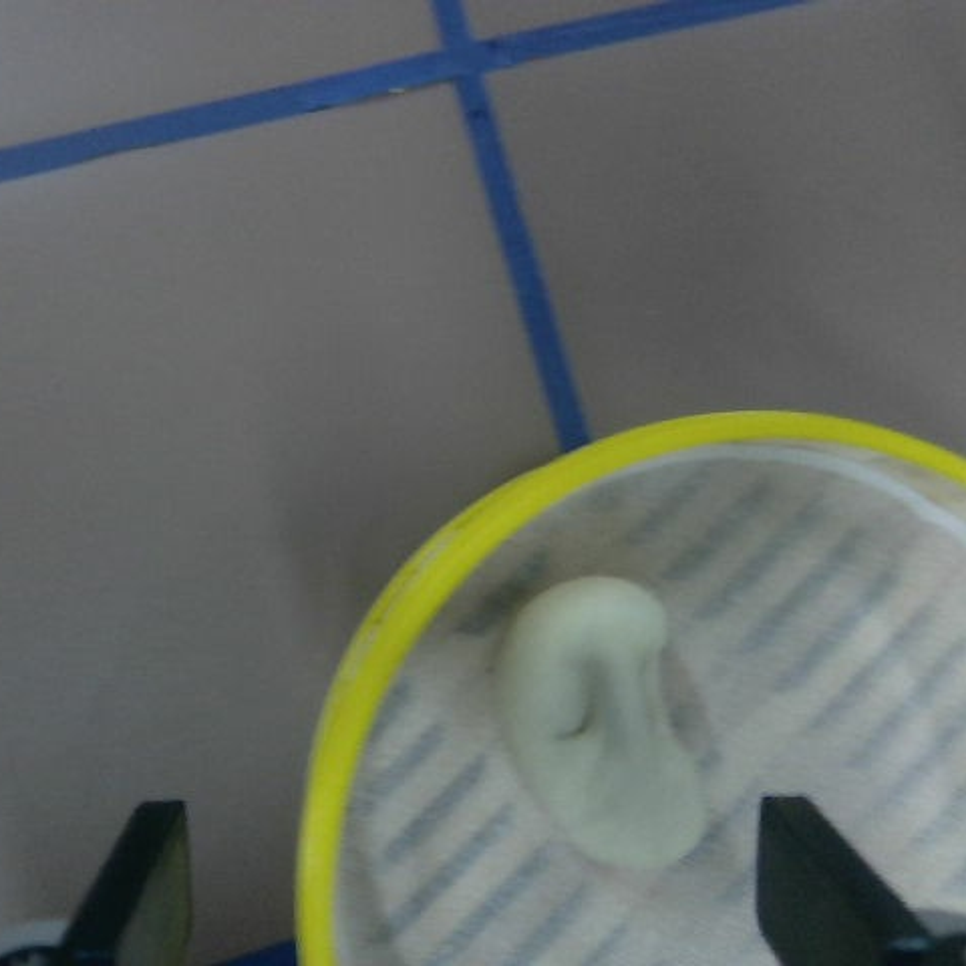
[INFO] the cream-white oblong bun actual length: 0.08m.
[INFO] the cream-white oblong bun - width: 0.04m.
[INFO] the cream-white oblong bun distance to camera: 0.25m.
